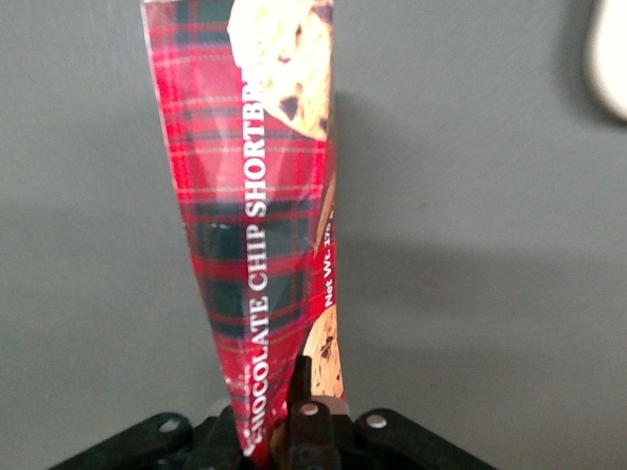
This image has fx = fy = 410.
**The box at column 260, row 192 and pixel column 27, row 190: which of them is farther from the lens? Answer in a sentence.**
In this photo, of the box at column 260, row 192 and pixel column 27, row 190, the more distant one is pixel column 27, row 190.

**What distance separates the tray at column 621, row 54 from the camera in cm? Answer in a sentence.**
The depth of the tray at column 621, row 54 is 19.0 cm.

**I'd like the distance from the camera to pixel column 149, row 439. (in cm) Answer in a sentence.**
Pixel column 149, row 439 appears at a camera distance of 10.2 cm.

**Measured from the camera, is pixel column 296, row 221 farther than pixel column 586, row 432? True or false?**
false

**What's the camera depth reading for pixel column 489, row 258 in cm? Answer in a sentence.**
The distance between the lens and pixel column 489, row 258 is 21.6 cm.

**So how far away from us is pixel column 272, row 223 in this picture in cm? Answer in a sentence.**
The camera is separated from pixel column 272, row 223 by 8.4 cm.

